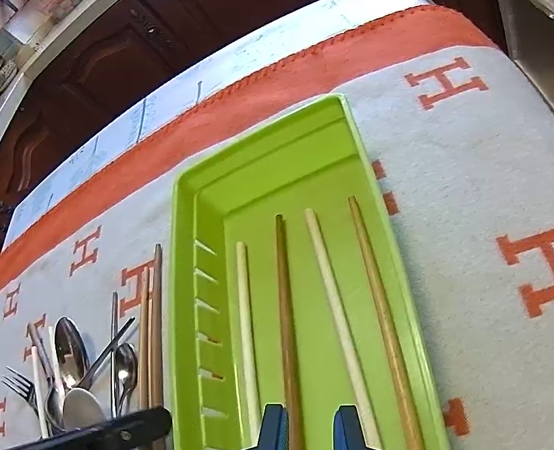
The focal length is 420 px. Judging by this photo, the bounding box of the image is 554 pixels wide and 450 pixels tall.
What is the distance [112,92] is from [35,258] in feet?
2.22

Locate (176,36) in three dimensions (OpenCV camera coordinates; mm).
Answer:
(-241, -464, 905)

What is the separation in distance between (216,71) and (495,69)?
0.965 feet

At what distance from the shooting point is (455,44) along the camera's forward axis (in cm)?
27.5

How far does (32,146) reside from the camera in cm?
85.7

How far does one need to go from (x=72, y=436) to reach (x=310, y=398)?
0.12 meters

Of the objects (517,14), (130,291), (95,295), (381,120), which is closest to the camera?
(381,120)

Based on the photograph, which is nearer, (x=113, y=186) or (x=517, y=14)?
(x=113, y=186)

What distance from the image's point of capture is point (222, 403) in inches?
7.78

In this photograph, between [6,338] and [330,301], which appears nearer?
[330,301]

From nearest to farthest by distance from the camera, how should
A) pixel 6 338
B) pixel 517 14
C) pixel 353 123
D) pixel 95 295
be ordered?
pixel 353 123
pixel 95 295
pixel 6 338
pixel 517 14

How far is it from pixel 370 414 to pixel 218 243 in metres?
0.15

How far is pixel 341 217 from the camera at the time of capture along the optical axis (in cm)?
23.8

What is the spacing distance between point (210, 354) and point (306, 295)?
2.40 inches

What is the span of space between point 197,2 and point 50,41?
377 millimetres

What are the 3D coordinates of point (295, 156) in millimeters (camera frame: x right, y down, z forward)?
(11, -43, 258)

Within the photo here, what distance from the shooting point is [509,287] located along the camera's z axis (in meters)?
0.17

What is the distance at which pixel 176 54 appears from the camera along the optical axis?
0.94 m

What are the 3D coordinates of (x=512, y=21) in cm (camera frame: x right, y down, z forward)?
(54.7, -53.8, 81.5)

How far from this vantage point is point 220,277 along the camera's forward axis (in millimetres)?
252

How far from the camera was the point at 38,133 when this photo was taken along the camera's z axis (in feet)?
2.91

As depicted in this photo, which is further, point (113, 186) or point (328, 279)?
point (113, 186)

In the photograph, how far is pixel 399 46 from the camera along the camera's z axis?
0.30 metres
